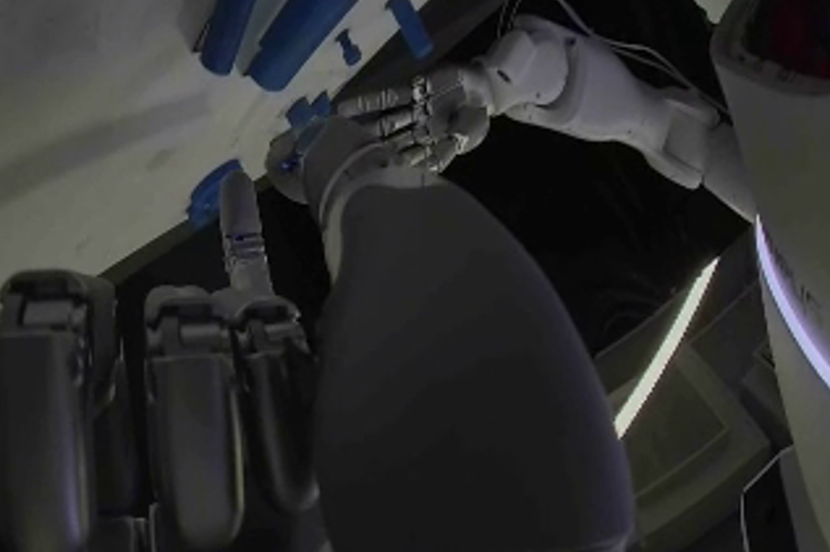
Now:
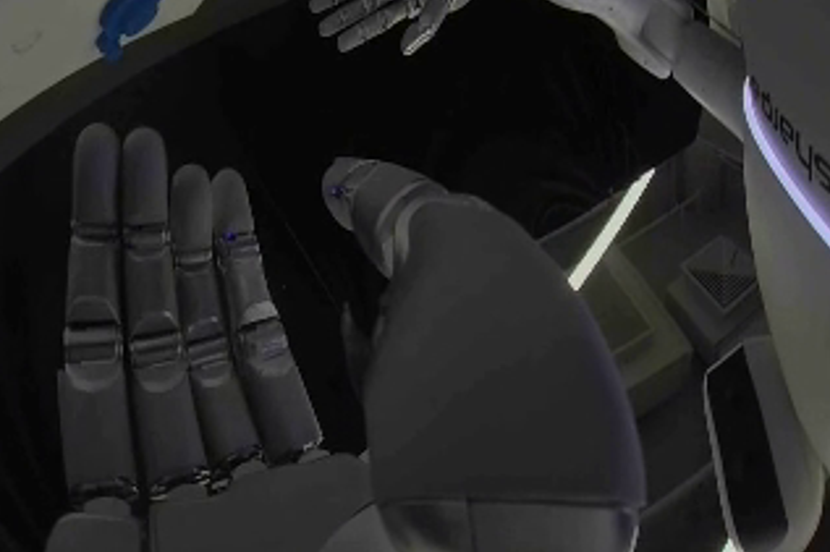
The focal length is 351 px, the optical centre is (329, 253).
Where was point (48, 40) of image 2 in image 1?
[150, 218]
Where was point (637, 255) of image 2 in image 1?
[709, 349]
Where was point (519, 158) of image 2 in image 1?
[576, 274]
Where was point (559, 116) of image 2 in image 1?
[613, 226]
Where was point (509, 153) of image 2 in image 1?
[565, 270]
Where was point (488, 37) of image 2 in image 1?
[538, 160]
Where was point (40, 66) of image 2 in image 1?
[142, 233]
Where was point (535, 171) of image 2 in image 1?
[593, 284]
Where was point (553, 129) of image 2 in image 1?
[609, 240]
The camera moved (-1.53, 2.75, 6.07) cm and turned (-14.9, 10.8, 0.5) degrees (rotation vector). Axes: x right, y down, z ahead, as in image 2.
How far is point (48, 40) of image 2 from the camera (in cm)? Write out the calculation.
Match in image 1: (150, 218)
Lens distortion: too large to triangulate
Estimated depth ≈ 18.9 cm
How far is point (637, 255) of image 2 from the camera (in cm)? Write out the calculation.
Match in image 1: (709, 349)
Lens distortion: too large to triangulate
Estimated depth ≈ 220.8 cm
